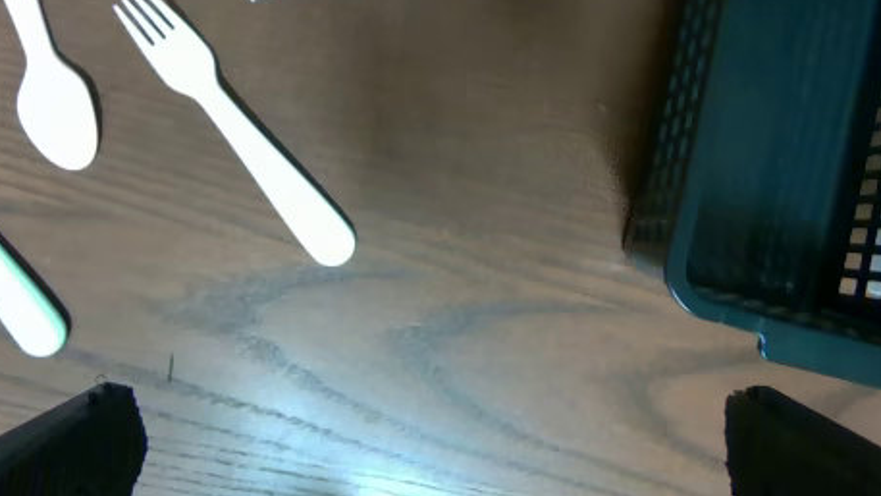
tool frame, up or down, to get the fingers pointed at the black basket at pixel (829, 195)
down
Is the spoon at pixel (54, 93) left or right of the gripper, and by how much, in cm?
left 17.7 cm
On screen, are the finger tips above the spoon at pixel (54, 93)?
no
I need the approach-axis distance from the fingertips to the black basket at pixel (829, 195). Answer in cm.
21.4 cm
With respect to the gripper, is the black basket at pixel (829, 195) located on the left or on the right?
right
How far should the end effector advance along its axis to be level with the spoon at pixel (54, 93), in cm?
21.7 cm
